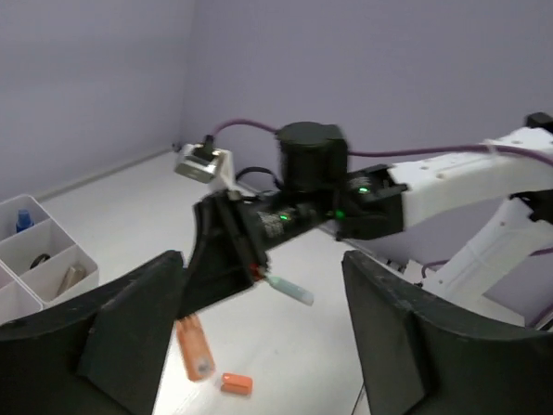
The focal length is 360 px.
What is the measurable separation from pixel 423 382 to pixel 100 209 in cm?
78.8

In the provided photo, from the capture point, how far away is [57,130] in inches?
28.44

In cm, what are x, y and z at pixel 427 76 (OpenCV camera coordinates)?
(29.3, -25.4, 70.8)

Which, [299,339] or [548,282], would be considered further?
[548,282]

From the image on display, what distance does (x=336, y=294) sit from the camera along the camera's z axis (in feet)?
2.378

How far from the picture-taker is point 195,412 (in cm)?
47.5

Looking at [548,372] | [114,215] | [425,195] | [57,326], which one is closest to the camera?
[548,372]

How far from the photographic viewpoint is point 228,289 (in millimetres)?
353

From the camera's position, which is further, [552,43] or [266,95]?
[266,95]

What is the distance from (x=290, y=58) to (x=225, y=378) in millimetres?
670

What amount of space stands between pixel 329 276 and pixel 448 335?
0.720 metres

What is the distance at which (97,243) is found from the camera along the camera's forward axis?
26.44 inches

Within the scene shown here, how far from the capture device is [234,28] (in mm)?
865

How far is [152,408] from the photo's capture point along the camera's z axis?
115 millimetres

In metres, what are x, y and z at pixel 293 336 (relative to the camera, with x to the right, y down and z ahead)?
(0.029, 0.221, 0.616)

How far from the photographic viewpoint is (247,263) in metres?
0.353

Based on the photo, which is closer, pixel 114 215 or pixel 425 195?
pixel 425 195

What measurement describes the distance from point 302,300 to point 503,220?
366mm

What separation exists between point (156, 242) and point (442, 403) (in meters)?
0.703

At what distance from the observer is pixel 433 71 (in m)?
0.698

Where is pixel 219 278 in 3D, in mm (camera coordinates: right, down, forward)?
(-56, 70, 353)

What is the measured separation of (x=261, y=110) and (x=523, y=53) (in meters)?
0.548

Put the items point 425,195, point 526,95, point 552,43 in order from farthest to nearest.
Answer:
point 526,95 > point 552,43 > point 425,195
